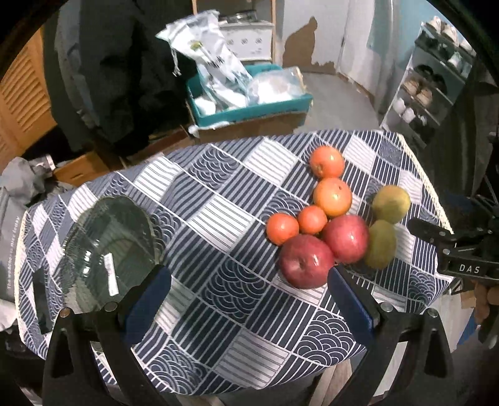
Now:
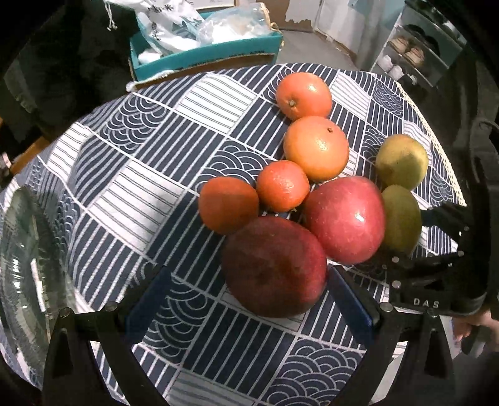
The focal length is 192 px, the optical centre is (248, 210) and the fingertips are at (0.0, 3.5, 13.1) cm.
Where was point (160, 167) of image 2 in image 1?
[237, 202]
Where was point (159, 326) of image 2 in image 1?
[234, 298]
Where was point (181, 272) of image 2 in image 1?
[251, 266]
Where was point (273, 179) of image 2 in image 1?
[307, 216]
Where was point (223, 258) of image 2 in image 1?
[277, 258]
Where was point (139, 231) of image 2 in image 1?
[224, 240]
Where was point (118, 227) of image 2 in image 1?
[210, 236]
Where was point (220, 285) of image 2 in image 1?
[273, 275]
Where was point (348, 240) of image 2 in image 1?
[345, 248]
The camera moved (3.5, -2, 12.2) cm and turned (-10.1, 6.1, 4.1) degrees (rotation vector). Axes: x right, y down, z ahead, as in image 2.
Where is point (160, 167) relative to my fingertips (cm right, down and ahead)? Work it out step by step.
Same point in image 1: (237, 202)
Lens distortion: too large to triangulate
Depth by eye ≈ 17.3 cm
Right of the camera ≈ -8.7 cm
Down from the camera ≈ -4.3 cm
From the fingertips = (right, down, depth) - fingertips = (-8.7, -4.3, 17.3) - (0.0, 3.5, 13.1) = (-8.7, -7.8, 4.2) cm
Would the fingertips close on that exact spot? no
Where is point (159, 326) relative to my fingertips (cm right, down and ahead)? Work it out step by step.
Same point in image 1: (234, 298)
Lens distortion: too large to triangulate
Depth by eye ≈ 12.5 cm
Right of the camera ≈ -7.3 cm
Down from the camera ≈ 9.6 cm
From the fingertips = (right, down, depth) - fingertips = (-7.3, 9.6, 12.5) - (0.0, 3.5, 13.1) = (-7.3, 6.1, -0.6) cm
Would the fingertips close on that exact spot? no
